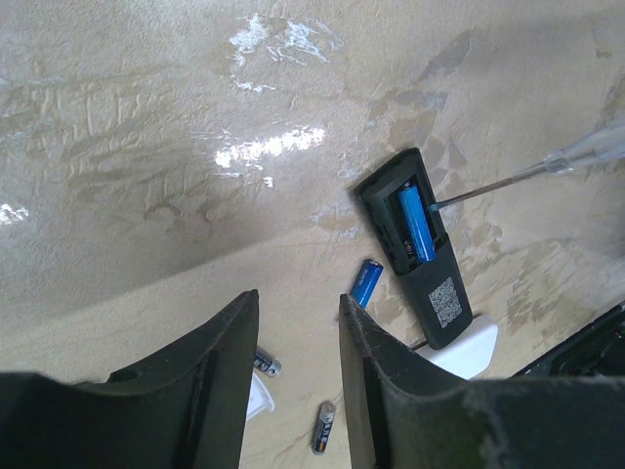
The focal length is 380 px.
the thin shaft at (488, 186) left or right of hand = right
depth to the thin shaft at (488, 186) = 0.239 m
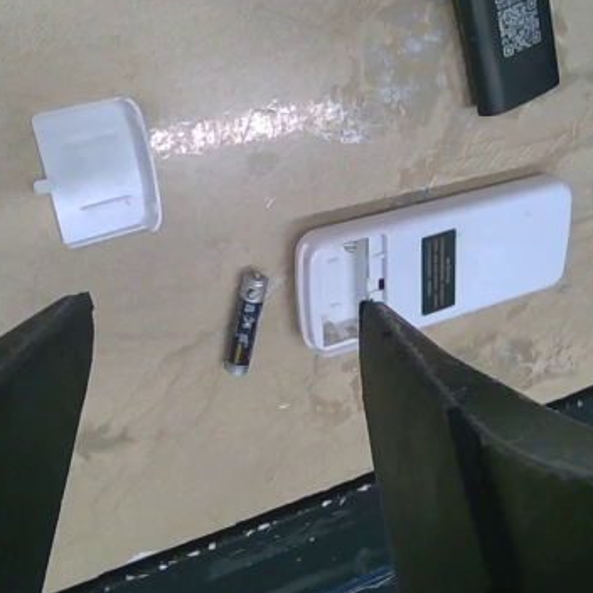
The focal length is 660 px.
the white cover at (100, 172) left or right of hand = left
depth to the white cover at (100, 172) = 0.225 m
